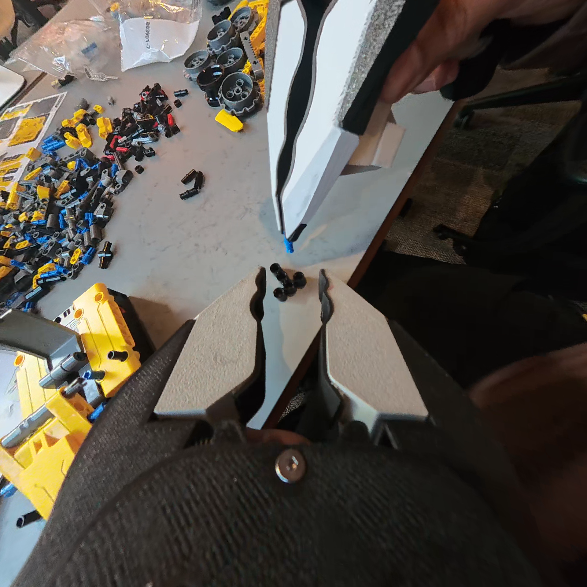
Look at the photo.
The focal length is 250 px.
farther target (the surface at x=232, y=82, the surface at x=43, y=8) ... The surface at x=43, y=8
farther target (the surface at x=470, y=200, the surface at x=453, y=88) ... The surface at x=470, y=200
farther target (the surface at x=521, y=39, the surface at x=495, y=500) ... The surface at x=521, y=39
